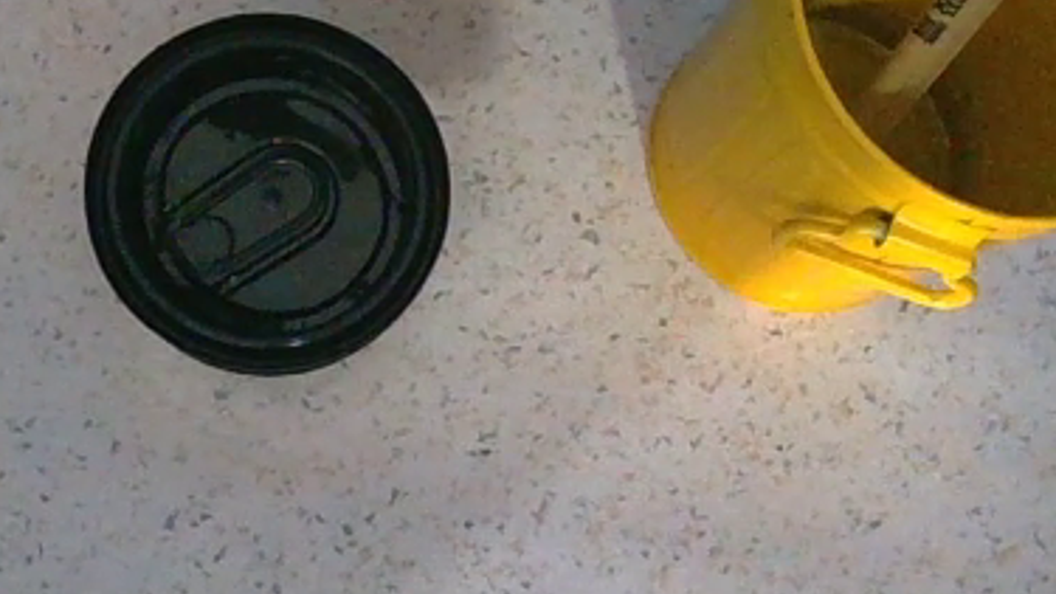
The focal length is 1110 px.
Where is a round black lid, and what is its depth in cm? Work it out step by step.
Pixel: (271, 190)
Opposite edges: (138, 64), (395, 320)
Size in the image = sqrt((395 - 138)^2 + (320 - 64)^2) = 363 px
Physical size ≈ 8.9 cm
Distance = focal length * physical size / size in the image = 1110 * 8.9 / 363 = 27.2 cm
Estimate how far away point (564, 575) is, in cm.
30.2
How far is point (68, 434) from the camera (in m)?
0.301
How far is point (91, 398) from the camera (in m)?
0.303
